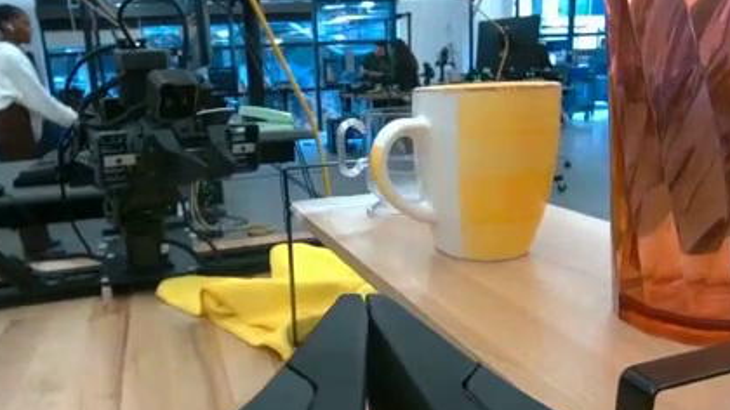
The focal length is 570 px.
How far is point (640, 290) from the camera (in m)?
0.24
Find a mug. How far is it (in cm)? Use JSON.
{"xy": [496, 164], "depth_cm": 30.8}
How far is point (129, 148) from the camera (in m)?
0.60
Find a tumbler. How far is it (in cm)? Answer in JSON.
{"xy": [722, 131], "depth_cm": 20.1}
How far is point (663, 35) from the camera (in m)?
0.21
